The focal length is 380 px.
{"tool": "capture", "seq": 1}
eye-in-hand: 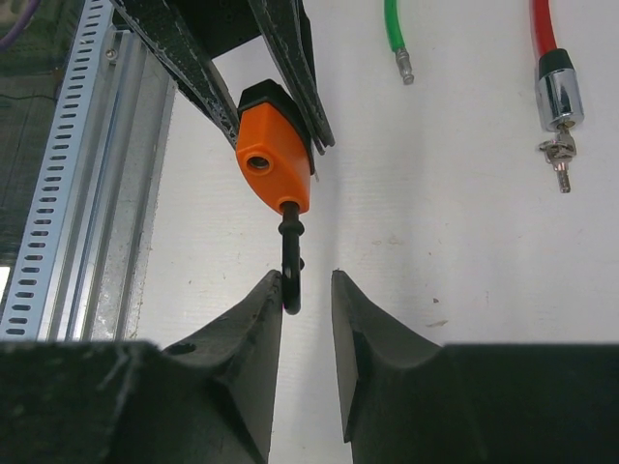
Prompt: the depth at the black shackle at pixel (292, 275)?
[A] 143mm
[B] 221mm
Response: A

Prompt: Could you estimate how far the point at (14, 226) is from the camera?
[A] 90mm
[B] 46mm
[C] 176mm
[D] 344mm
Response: D

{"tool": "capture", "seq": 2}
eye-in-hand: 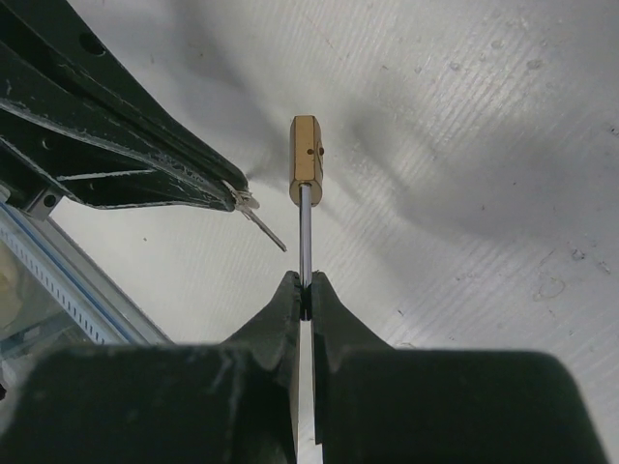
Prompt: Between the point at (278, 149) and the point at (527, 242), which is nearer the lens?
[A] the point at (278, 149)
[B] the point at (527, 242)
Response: B

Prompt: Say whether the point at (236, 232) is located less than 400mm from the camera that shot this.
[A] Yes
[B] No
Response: A

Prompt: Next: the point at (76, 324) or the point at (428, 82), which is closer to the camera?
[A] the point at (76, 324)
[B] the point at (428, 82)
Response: B

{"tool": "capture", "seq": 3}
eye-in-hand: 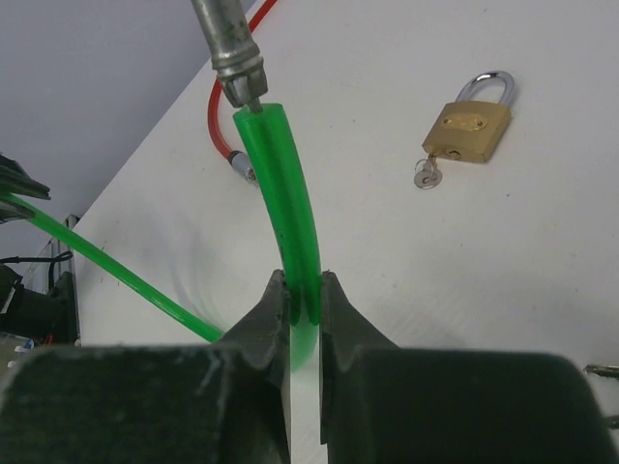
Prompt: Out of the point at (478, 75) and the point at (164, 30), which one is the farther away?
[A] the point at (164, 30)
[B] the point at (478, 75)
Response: A

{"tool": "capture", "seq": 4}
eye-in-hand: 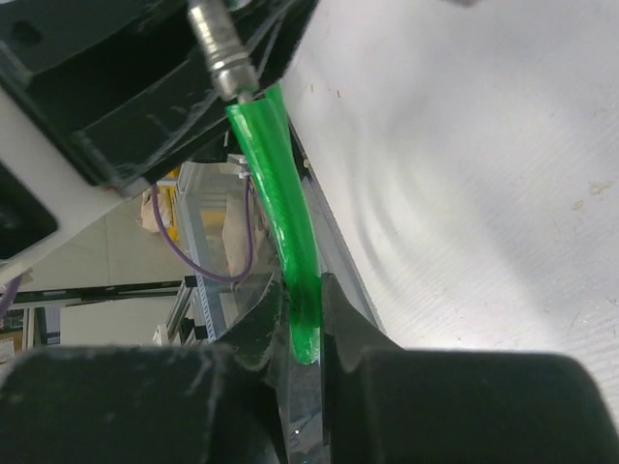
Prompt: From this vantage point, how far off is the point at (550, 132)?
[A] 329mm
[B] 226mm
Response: B

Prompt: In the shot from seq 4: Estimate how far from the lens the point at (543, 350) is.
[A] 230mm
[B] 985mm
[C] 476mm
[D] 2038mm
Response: A

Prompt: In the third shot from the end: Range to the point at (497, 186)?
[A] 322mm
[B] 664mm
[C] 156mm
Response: C

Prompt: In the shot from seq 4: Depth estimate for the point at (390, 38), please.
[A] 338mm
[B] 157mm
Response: A

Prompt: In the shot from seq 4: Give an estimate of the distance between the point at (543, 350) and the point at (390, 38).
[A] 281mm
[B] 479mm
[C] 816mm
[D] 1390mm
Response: A

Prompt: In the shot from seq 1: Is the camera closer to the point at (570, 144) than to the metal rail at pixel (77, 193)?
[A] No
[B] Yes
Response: B

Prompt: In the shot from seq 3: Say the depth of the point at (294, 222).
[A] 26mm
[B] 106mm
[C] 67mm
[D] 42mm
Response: B

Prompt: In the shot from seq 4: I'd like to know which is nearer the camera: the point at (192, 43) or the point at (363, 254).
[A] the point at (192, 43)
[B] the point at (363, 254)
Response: A

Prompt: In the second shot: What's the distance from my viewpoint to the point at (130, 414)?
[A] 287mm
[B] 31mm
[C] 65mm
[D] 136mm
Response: B

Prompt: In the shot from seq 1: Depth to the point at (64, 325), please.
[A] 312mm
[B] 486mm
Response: A

